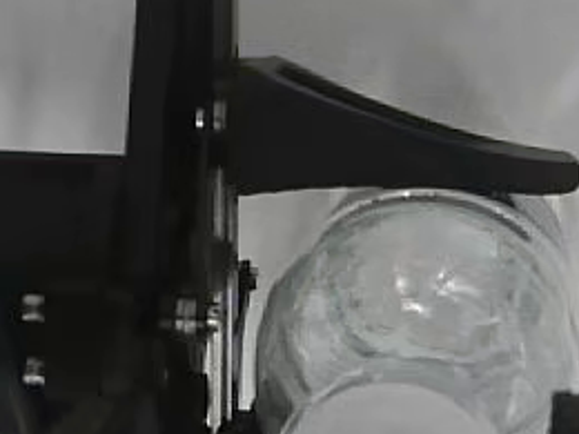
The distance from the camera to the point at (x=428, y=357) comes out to 18.1 cm.
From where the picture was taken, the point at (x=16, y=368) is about 20.3 cm away.
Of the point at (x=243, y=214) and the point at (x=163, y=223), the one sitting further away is the point at (x=243, y=214).
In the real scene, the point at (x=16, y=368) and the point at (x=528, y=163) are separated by 10.5 cm, point to point.
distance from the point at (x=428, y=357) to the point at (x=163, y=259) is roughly 5.9 cm
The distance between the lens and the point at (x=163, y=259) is 21.3 cm.
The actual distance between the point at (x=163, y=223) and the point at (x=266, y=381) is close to 3.9 cm.
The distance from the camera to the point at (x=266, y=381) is 19.7 cm.
